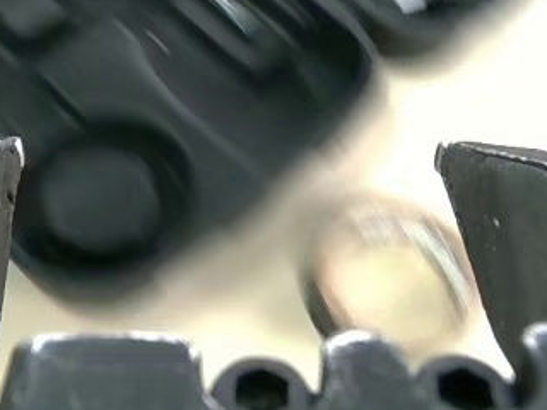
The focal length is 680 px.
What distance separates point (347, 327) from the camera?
0.212 metres

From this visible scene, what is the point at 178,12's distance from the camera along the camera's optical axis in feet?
0.782

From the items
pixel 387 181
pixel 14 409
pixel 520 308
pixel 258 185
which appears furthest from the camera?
pixel 387 181

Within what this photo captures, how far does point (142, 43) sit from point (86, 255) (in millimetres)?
79

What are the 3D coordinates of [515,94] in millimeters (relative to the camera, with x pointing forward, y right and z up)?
(266, 91, 42)

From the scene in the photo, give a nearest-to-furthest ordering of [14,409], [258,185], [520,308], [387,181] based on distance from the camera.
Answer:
[14,409]
[520,308]
[258,185]
[387,181]

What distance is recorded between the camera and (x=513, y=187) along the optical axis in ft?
0.290

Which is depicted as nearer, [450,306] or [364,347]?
[364,347]

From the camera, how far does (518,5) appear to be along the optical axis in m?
0.292

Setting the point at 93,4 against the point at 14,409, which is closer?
the point at 14,409

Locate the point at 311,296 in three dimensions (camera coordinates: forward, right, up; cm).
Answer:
(21.5, 1.1, -2.8)

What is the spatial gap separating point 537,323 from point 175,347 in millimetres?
50

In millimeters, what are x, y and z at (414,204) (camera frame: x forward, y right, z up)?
(237, 47, 1)

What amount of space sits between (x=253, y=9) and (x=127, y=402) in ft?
0.713

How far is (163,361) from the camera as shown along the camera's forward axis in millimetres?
51

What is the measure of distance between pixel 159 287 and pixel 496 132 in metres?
0.135

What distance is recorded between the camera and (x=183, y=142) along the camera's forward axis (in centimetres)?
20.9

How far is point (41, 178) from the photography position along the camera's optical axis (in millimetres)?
206

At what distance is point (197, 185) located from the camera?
0.203 meters

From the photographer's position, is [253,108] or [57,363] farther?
[253,108]

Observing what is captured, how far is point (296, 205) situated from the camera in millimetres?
230

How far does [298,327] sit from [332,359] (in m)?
0.160

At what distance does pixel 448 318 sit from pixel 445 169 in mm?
120
